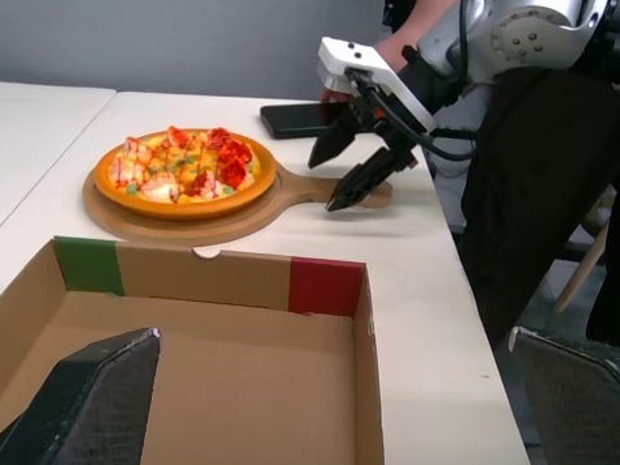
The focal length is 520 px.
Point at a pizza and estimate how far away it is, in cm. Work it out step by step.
Pixel: (175, 165)
Endpoints: (110, 165), (260, 165)
Size in the image = 260 - 110 = 150 px
True size ≈ 13.2 cm
Depth = focal length * true size / size in the image = 520 * 13.2 / 150 = 45.8 cm
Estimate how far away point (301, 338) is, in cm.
33.9
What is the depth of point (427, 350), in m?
0.339
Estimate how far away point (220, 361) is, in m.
0.319
